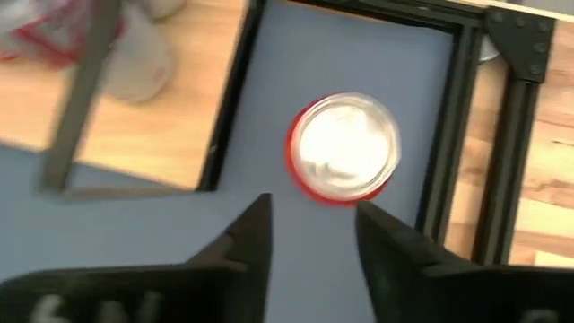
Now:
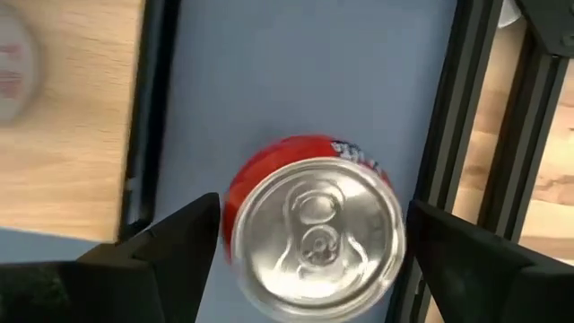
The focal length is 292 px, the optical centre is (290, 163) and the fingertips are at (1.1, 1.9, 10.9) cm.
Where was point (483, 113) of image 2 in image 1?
[479, 125]
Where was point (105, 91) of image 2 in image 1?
[207, 85]
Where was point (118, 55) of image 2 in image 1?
[217, 64]
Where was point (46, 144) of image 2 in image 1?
[164, 118]
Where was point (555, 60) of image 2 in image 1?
[528, 85]
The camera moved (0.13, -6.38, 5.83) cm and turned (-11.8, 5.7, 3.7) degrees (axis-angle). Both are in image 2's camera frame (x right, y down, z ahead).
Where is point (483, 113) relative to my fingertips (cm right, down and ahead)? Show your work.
Same point in image 1: (479, 125)
Lens distortion: small
Corrected for the turn = (479, 125) rotated by (11.8, -5.7, -3.7) degrees = (444, 54)
Parallax in y = 54 - 113 = -59 px
Pixels from centre = 54 - 163 = -109 px
Depth = (focal length × move down - pixels from centre × move ahead) / parallax = (292 × (-6.38) - (-109) × 5.83) / (-59) = (-1862.96 - (-635.47)) / (-59) = -1227.49 / (-59) = 20.8 cm
Right of the camera ≈ 14.0 cm
Down from the camera ≈ -3.6 cm
Offset = (right, down, depth) - fingertips = (14.0, -3.6, 20.8) - (1.1, 1.9, 10.9) = (12.9, -5.5, 9.9) cm
Is that point where the fingertips would close? no
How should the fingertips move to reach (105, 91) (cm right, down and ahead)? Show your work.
Same point in image 1: (207, 85)
Lens distortion: small
Corrected for the turn = (207, 85) rotated by (11.8, -5.7, -3.7) degrees = (159, 19)
Parallax in y = 19 - 91 = -72 px
Pixels from centre = 19 - 163 = -144 px
Depth = (focal length × move down - pixels from centre × move ahead) / parallax = (292 × (-6.38) - (-144) × 5.83) / (-72) = (-1862.96 - (-839.52)) / (-72) = -1023.44 / (-72) = 14.2 cm
Right of the camera = (x - centre x) × depth / focal length = (105 - 290) × 14.2 / 292 = -9.0 cm
Down from the camera = (y - centre y) × depth / focal length = (91 - 163) × 14.2 / 292 = -3.5 cm
Offset = (right, down, depth) - fingertips = (-9.0, -3.5, 14.2) - (1.1, 1.9, 10.9) = (-10.1, -5.4, 3.3) cm
Is that point where the fingertips would close? no
